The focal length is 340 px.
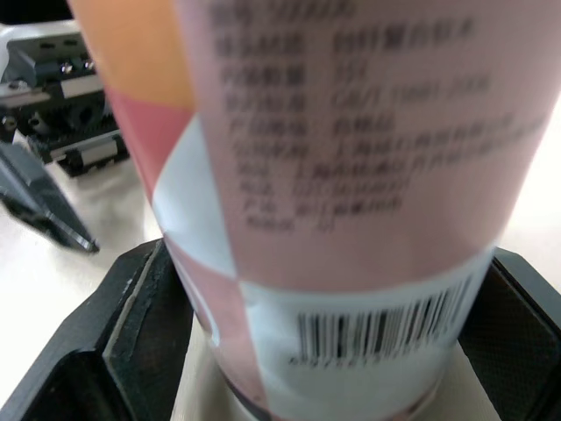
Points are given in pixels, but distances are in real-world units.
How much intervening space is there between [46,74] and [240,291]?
150 mm

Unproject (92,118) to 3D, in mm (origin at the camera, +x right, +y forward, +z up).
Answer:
(-93, 167, 46)

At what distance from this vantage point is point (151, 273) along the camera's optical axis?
2.65 inches

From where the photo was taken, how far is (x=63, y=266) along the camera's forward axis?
141 millimetres

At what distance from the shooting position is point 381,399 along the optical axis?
0.208 ft

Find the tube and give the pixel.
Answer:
[342, 202]

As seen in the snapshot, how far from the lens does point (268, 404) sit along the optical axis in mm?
66

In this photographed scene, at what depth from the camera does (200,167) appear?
0.046 m

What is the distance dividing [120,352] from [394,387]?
48mm

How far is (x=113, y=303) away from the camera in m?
0.060

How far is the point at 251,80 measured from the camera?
3.9 centimetres

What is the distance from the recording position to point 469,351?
0.075 metres

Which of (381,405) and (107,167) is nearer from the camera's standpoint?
(381,405)

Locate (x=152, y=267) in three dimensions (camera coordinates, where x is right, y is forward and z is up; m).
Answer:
(-0.026, 0.068, -0.011)

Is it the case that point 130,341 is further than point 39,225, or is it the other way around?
point 39,225

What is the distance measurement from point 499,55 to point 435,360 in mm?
53

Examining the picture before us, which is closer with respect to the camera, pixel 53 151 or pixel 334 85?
pixel 334 85

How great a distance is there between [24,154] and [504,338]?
170 mm
